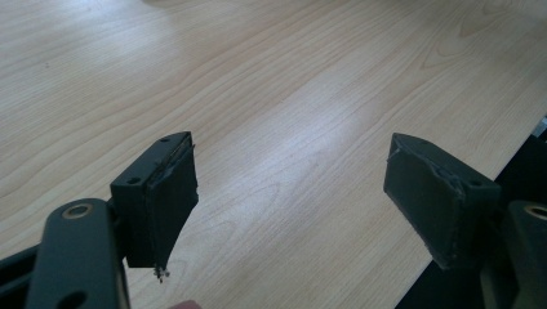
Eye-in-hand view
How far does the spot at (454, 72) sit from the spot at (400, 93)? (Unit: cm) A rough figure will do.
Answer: 6
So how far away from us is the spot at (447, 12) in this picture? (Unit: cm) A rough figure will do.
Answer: 30
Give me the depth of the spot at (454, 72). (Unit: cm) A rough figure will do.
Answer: 26
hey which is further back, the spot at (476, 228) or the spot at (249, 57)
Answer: spot at (249, 57)
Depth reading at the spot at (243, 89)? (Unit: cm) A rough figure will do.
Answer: 23
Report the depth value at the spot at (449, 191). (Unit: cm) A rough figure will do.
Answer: 7
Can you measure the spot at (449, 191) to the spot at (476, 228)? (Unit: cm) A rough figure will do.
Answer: 1
